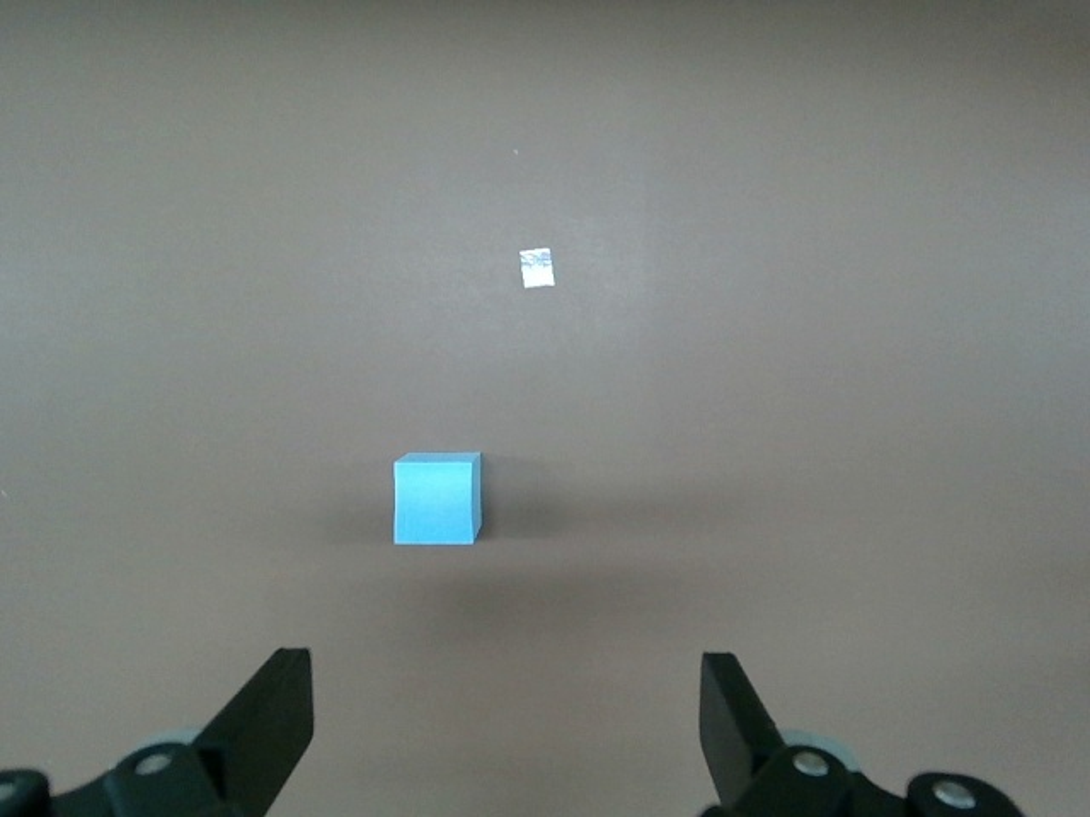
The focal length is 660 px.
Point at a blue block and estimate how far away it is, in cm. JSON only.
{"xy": [436, 485], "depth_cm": 48.4}
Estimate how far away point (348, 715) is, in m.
0.556
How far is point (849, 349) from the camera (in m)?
0.535
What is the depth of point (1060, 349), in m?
0.536
